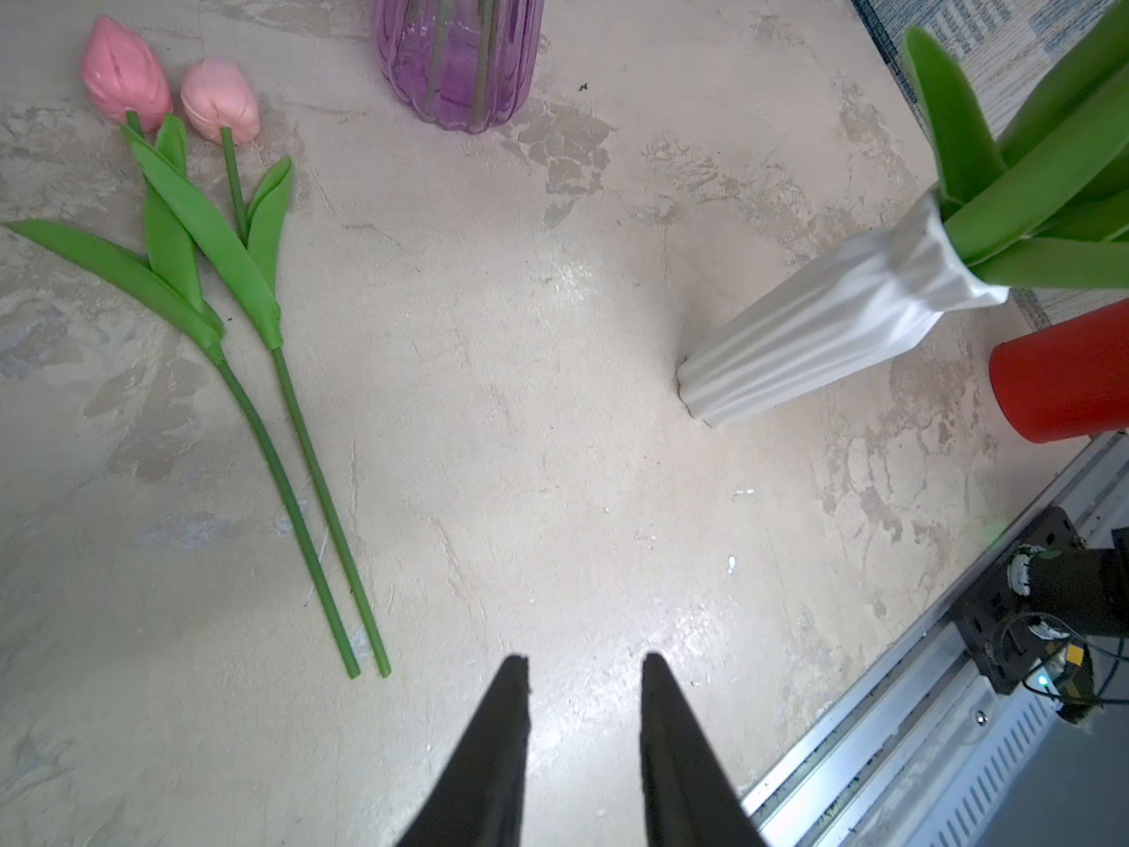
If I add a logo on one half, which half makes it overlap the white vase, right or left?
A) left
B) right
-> B) right
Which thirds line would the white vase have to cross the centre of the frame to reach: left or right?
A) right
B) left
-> B) left
